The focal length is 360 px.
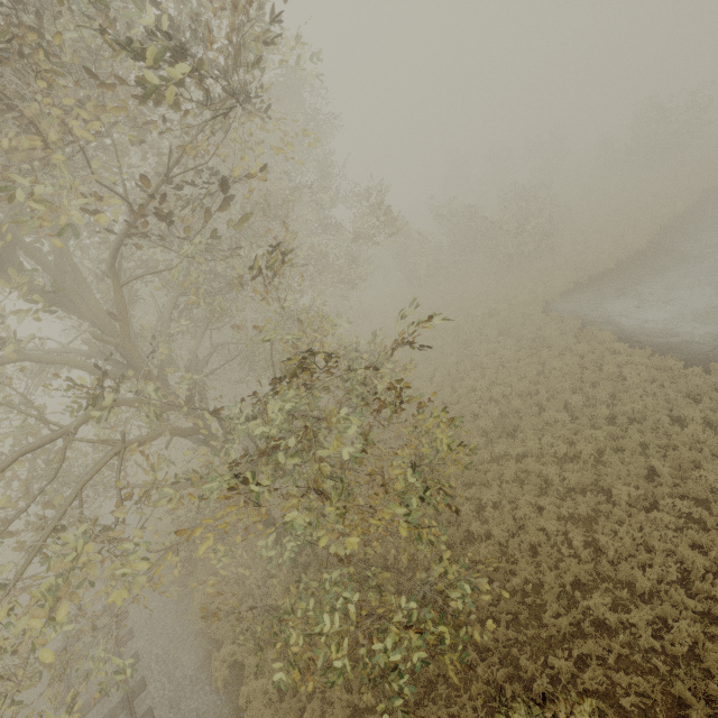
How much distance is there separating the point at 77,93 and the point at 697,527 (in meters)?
17.1

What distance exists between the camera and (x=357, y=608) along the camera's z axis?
35.7 ft

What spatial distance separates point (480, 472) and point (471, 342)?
28.4ft

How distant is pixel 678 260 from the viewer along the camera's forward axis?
1981cm

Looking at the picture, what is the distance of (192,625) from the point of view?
12.0 metres

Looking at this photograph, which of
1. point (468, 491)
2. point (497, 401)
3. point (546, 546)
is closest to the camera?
point (546, 546)

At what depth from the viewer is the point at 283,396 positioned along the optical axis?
6555mm

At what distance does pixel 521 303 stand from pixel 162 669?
22941mm

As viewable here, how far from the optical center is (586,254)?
23.1 meters

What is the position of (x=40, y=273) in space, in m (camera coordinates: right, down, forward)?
(-8.44, -2.28, 9.53)

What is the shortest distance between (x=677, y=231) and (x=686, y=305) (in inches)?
355

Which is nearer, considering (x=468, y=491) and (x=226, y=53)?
(x=226, y=53)

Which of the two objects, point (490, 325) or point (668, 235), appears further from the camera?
point (668, 235)

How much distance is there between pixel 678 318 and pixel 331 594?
738 inches

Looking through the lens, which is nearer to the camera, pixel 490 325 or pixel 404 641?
pixel 404 641

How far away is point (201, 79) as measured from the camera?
13.6ft

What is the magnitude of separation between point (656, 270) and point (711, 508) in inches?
597

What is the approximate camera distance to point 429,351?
68.6ft

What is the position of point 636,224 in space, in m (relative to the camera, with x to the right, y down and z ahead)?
(19.05, -9.20, 24.62)

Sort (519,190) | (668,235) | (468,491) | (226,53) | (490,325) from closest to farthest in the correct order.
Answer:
(226,53), (468,491), (490,325), (668,235), (519,190)

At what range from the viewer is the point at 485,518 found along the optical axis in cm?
1171
